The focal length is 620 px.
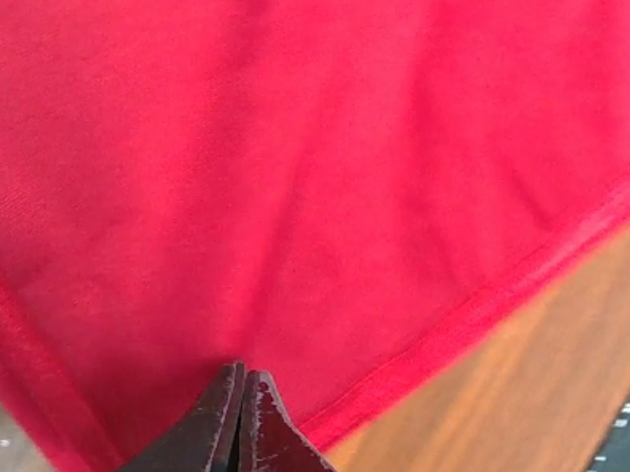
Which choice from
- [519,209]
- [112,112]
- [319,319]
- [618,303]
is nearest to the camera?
[112,112]

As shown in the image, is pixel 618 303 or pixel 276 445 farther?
pixel 618 303

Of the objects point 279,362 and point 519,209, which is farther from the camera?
point 519,209

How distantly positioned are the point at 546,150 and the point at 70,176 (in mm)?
144

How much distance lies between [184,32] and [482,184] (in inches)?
3.98

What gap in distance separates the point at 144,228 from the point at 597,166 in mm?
155

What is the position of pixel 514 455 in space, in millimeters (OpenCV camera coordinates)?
(79, 87, 246)

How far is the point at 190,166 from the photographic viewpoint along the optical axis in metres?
0.143

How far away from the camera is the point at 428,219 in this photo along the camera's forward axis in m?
0.185

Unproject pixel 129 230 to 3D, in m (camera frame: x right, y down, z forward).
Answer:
(-0.042, -0.001, 0.139)

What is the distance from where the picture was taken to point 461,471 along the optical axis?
0.761 feet

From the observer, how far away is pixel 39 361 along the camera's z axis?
134 millimetres

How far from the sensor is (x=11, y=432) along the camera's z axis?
13.9cm

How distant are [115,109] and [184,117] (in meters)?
0.015

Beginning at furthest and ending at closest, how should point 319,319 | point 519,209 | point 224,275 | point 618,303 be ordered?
point 618,303, point 519,209, point 319,319, point 224,275

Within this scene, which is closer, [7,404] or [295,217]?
[7,404]

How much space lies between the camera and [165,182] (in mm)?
141

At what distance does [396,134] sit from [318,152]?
0.024m

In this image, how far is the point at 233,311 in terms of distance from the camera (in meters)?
0.158

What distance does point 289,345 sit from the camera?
0.562 feet

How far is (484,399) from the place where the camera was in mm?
226

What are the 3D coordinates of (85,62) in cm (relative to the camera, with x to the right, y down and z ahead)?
(-4.7, -3.5, 12.7)

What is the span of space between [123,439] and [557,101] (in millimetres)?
160
